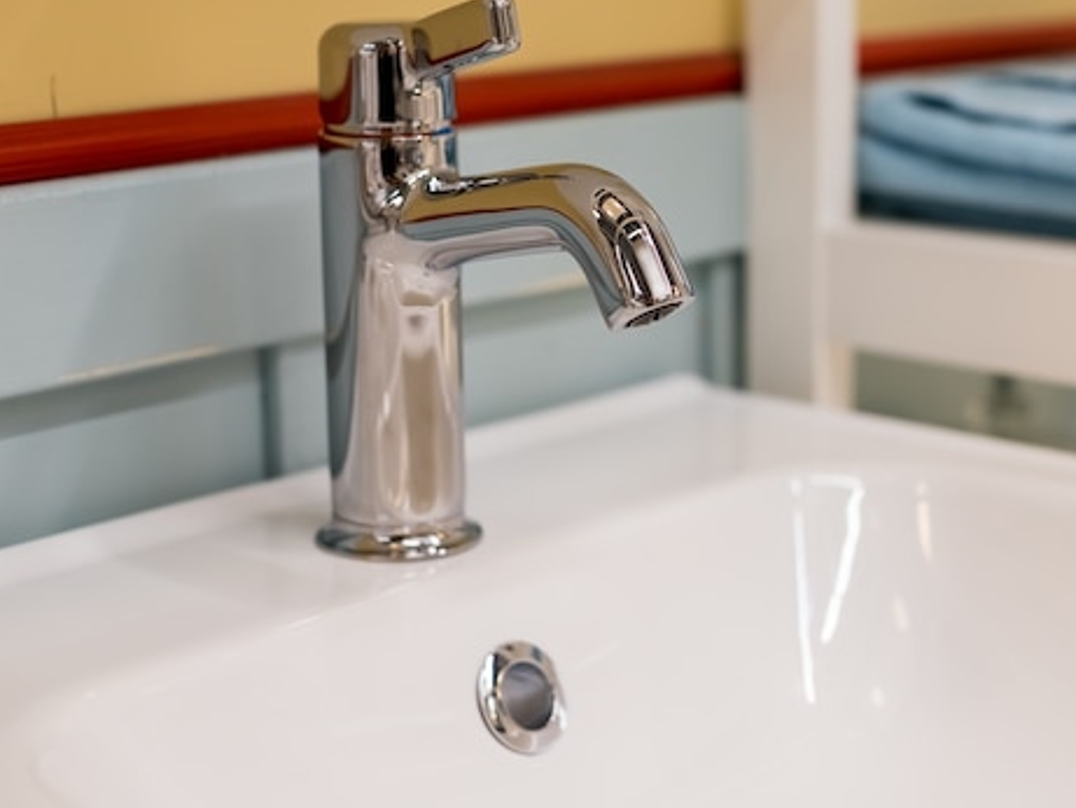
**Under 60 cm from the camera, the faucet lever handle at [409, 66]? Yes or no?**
No.

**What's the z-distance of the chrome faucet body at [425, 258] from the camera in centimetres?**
86.0 cm.

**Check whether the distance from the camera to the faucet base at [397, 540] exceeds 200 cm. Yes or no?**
No.

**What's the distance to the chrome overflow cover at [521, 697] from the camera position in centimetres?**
86.6 cm.

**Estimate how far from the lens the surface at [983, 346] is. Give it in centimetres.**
103.2 cm.

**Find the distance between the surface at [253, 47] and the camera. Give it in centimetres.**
92.5 cm.

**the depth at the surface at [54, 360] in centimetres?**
86.3 cm.

